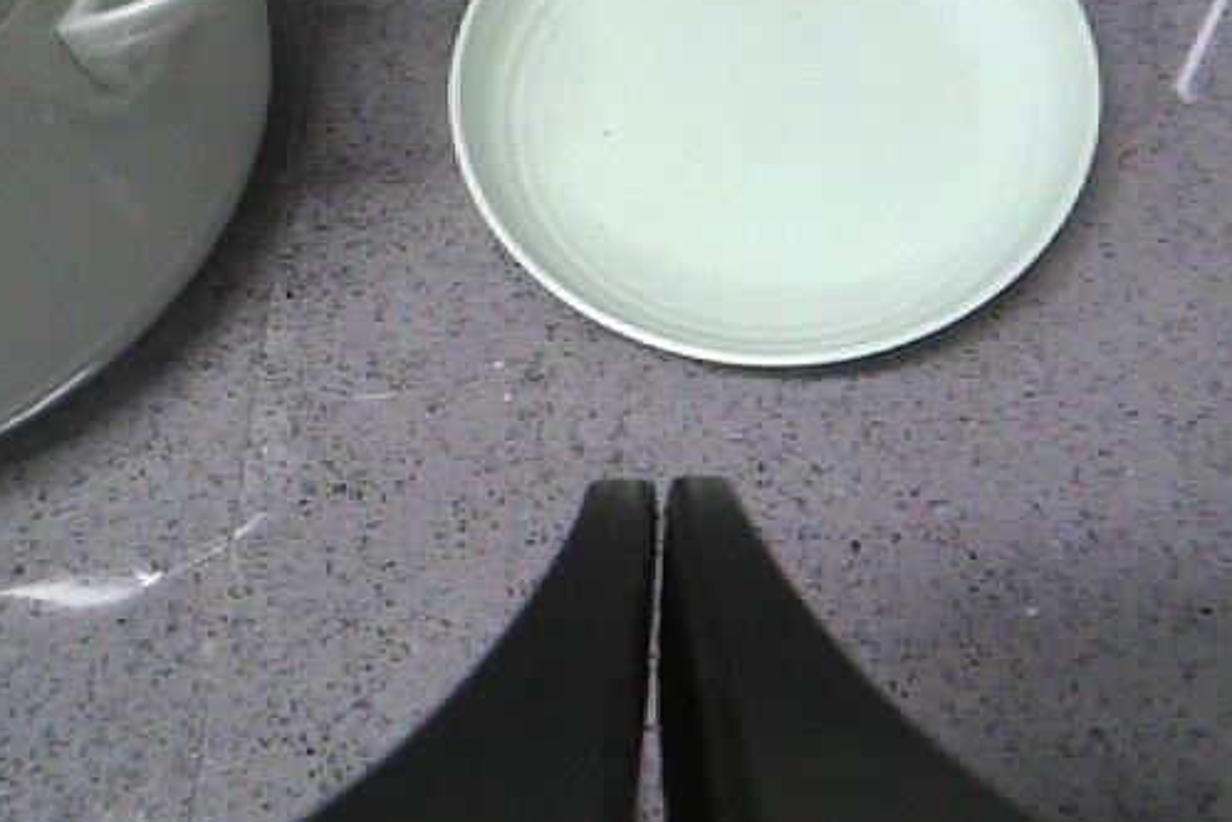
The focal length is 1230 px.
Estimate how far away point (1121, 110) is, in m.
0.398
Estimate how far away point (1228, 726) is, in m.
0.313
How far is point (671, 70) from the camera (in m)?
0.403
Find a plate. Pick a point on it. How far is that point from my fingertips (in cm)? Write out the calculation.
Where the fingertips would meet: pixel (666, 574), depth: about 12.0 cm
Plate: pixel (775, 97), depth: about 39.7 cm
Ahead = object depth - fingertip depth = 39.7 - 12.0 = 27.7 cm
Right of the fingertips: about 3.5 cm
Down from the fingertips: about -8.4 cm
Distance = sqrt(ahead^2 + right^2 + down^2) = sqrt(27.7^2 + 3.5^2 + (-8.4)^2) = 29.2 cm
